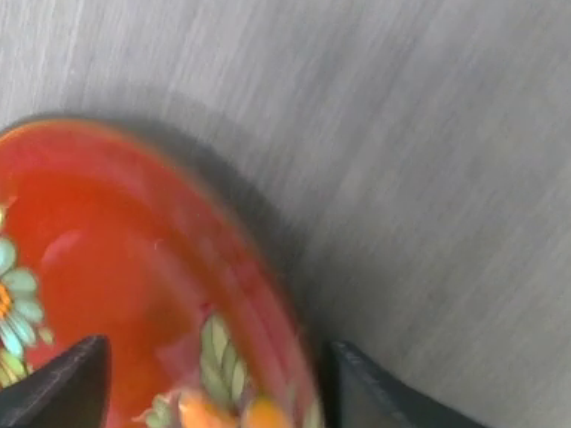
Is the closest approach of the TCP's axis to the glossy red flower plate at <82, 234> within 2 centimetres? (yes/no) No.
Measured only along the gripper's pointing direction, how far away from the fingertips is the glossy red flower plate at <82, 234> in centimeters? Number only. 3.4
